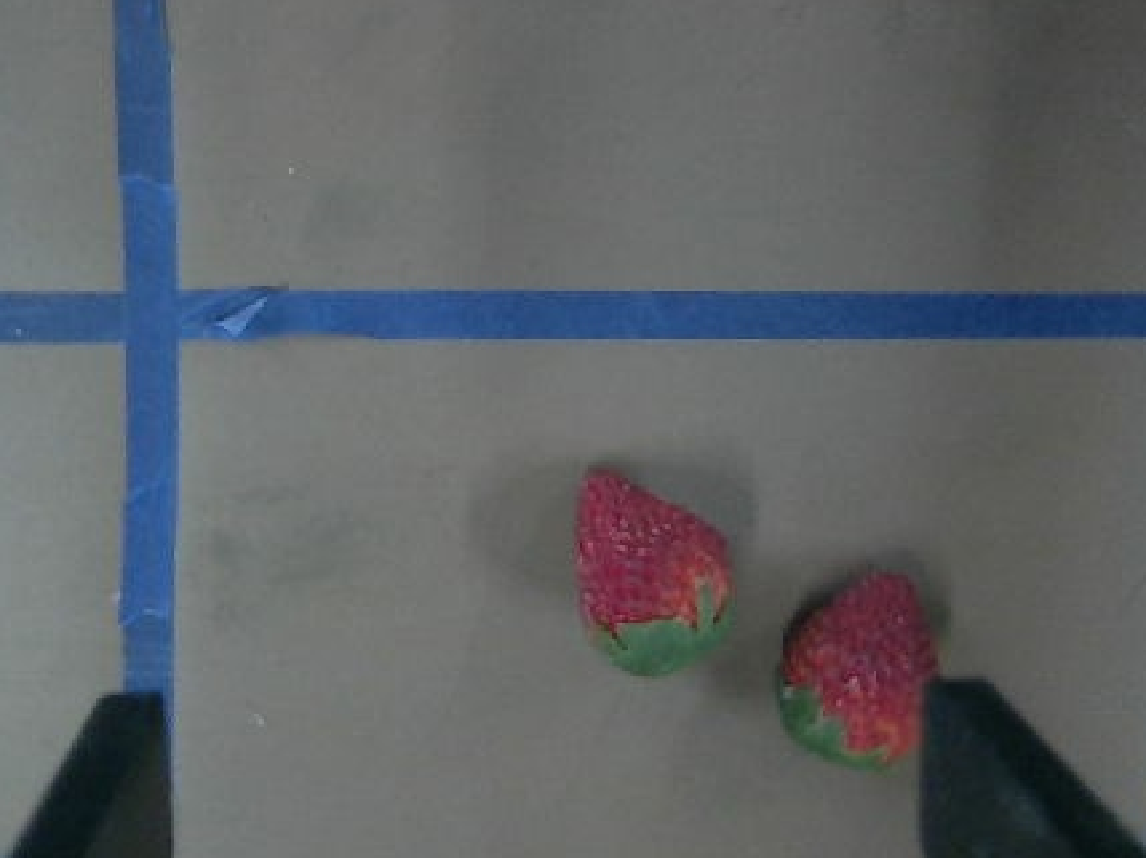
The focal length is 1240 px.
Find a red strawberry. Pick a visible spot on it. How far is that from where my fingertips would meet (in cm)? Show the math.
Where the fingertips would meet: at (536, 715), depth ≈ 16.0 cm
Red strawberry: at (647, 559), depth ≈ 22.9 cm
Forward = object depth - fingertip depth = 22.9 - 16.0 = 6.9 cm
Right of the fingertips ≈ 2.6 cm
Down from the fingertips ≈ -0.4 cm
Total distance = √(forward² + right² + down²) = √(6.9² + 2.6² + (-0.4)²) = 7.4 cm
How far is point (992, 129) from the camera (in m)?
0.247
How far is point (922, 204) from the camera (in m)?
0.248
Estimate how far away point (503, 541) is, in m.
0.252
